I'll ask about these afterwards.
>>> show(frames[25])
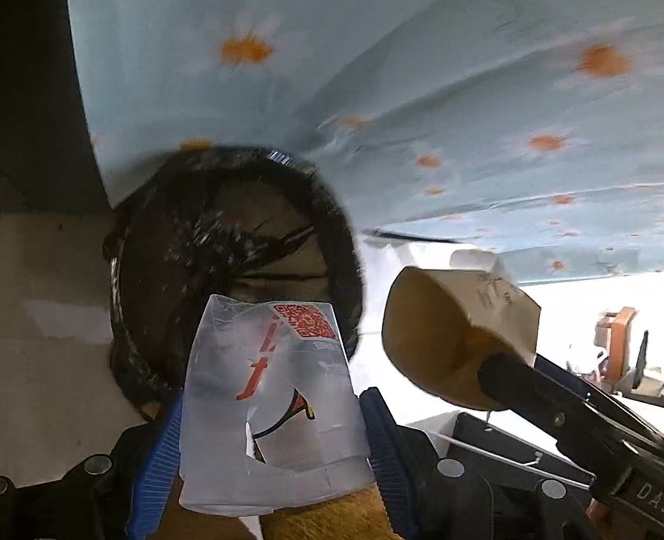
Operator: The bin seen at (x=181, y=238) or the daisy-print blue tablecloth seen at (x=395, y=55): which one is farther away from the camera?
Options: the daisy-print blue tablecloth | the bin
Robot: the bin
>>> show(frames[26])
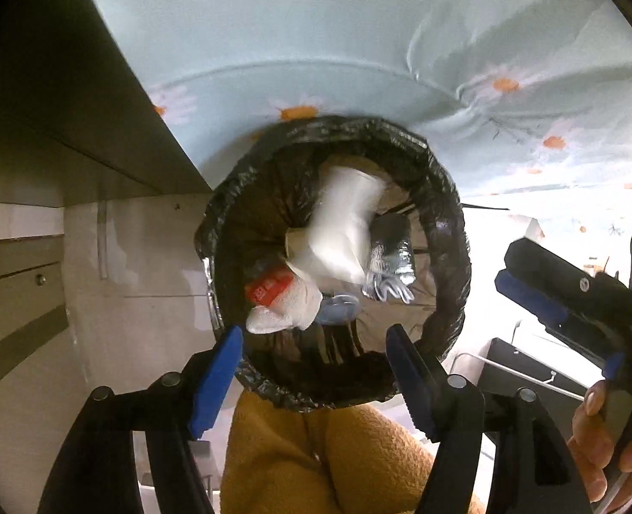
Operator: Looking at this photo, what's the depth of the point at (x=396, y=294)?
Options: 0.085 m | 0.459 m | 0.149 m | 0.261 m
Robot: 0.261 m
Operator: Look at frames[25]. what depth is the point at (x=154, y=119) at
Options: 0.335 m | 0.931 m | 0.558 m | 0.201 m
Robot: 0.201 m
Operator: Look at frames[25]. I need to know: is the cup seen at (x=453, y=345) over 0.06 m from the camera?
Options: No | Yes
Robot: Yes
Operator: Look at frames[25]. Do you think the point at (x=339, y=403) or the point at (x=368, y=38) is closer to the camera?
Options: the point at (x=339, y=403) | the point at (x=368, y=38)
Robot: the point at (x=339, y=403)
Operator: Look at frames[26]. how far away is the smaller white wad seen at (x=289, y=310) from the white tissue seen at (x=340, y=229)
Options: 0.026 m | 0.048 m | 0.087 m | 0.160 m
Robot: 0.087 m
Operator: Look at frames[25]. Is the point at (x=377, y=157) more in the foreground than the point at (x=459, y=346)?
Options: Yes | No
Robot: No
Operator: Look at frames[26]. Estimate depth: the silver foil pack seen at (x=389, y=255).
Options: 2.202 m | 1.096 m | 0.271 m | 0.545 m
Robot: 0.271 m
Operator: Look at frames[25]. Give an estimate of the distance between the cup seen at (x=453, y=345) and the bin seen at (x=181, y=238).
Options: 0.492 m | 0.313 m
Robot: 0.313 m
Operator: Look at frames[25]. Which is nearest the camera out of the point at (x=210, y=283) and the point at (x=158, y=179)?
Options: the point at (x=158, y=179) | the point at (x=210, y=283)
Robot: the point at (x=158, y=179)
